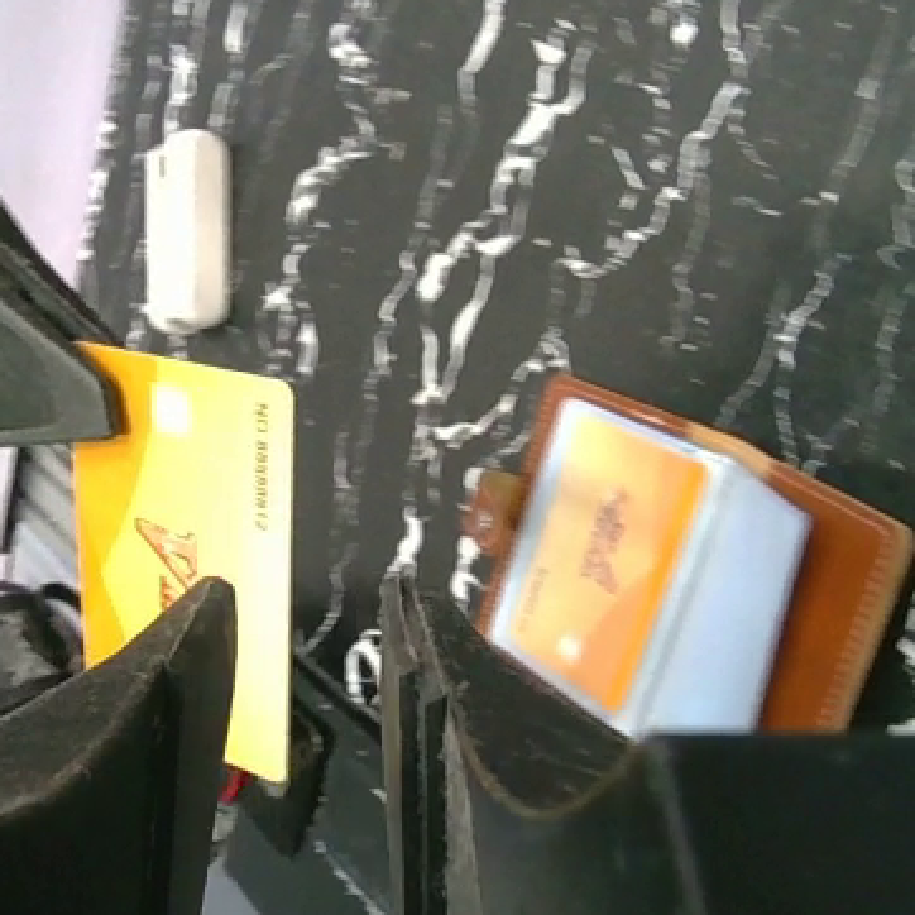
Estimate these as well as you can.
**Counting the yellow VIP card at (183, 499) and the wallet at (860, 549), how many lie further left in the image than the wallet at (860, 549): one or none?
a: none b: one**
b

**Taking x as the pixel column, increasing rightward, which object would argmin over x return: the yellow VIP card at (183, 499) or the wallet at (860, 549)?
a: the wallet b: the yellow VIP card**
b

